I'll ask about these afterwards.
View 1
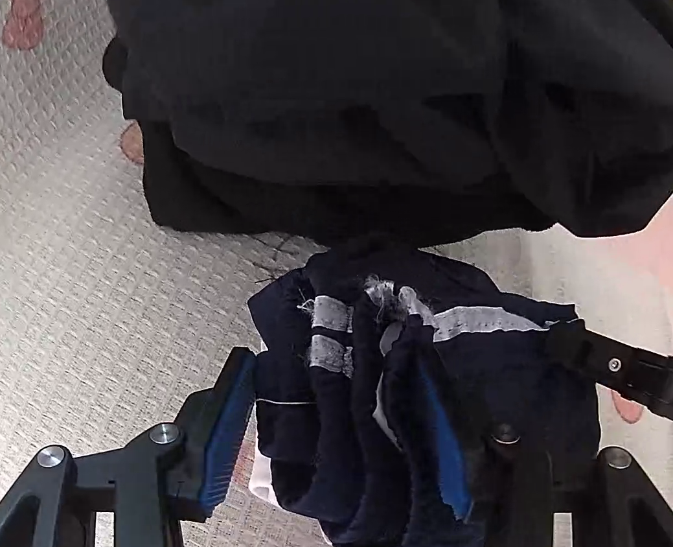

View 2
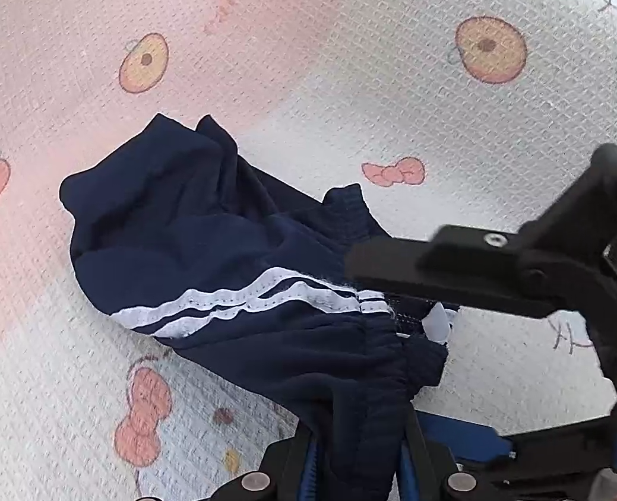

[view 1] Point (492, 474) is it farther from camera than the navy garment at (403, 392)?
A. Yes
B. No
B
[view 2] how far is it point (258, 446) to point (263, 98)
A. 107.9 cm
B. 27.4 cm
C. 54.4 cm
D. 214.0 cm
B
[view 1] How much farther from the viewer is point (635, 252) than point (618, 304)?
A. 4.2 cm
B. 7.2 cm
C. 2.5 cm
A
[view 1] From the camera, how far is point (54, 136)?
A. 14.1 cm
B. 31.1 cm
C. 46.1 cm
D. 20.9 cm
D
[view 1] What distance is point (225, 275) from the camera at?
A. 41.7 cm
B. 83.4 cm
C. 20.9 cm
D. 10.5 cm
C
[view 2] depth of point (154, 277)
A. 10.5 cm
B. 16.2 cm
B
